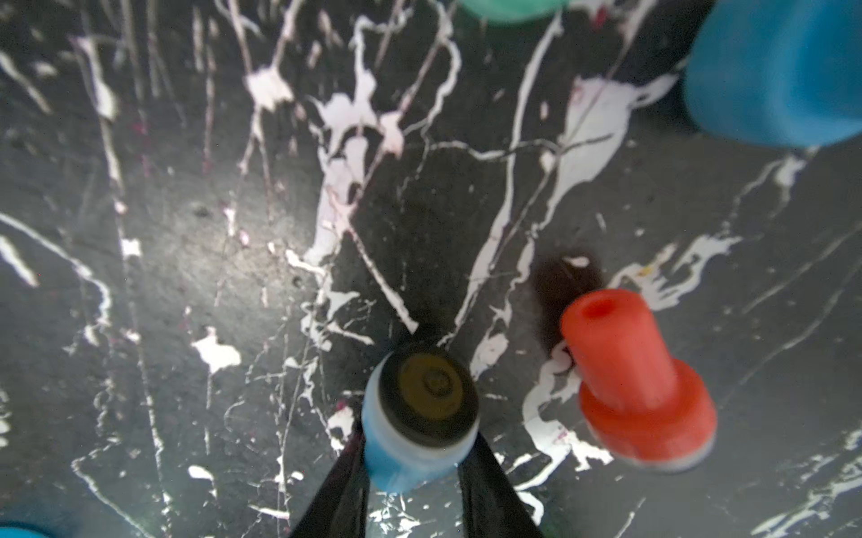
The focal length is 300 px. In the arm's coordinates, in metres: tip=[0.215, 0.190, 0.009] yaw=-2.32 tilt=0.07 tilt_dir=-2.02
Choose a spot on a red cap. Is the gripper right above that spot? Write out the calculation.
Red cap: at (648, 408)
Going straight down, the gripper lands at: (420, 438)
Offset right in the image ~ 0.047 m
Offset up in the image ~ 0.035 m
Image right, in the arm's axes = (cos(yaw), sin(yaw)) = (cos(-2.32), sin(-2.32)) = (-0.681, -0.732)
Image up, in the arm's axes = (-sin(yaw), cos(yaw)) = (0.732, -0.681)
Move = offset right * image right + offset up * image up = 0.047 * (-0.681, -0.732) + 0.035 * (0.732, -0.681) = (-0.006, -0.058) m
Target = tip + move = (0.215, 0.190) + (-0.006, -0.058) = (0.209, 0.132) m
Distance to move = sqrt((-0.006)**2 + (-0.058)**2) = 0.058 m
Lined up (within 0.02 m)? 0.058 >= 0.02, so no
